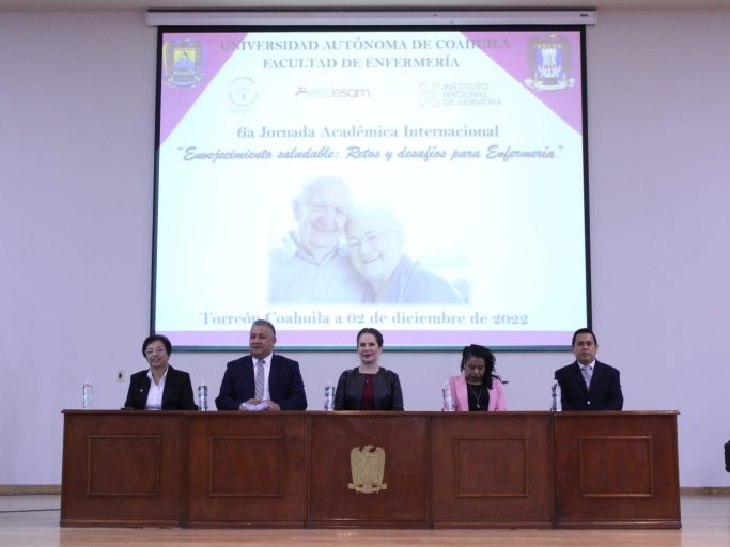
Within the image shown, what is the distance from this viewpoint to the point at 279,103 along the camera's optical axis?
310 inches

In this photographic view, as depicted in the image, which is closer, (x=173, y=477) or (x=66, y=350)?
(x=173, y=477)

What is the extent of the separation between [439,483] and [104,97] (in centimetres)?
444

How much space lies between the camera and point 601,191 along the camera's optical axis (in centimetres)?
783

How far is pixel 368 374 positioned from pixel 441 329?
207 cm

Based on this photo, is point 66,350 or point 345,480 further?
point 66,350

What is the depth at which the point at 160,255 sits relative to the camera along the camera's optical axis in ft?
25.5

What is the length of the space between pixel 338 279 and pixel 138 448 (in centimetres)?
278

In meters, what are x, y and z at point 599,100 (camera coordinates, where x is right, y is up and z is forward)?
(1.84, 1.35, 7.91)

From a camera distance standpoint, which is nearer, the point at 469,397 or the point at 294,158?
the point at 469,397

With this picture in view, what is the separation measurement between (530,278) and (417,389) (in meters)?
1.21

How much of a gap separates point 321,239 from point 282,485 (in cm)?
291

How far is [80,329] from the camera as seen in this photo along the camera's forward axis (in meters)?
7.80

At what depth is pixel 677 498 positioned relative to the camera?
523 centimetres

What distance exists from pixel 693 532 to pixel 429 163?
367 centimetres

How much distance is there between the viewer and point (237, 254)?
778cm

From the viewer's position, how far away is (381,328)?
7.68 m

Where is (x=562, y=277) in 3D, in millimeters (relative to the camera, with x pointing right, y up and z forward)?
(1510, -29, 7701)

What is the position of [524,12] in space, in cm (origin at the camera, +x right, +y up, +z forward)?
(125, 205, 791)

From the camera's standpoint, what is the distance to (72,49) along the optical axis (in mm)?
8027

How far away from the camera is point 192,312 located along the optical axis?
25.3ft
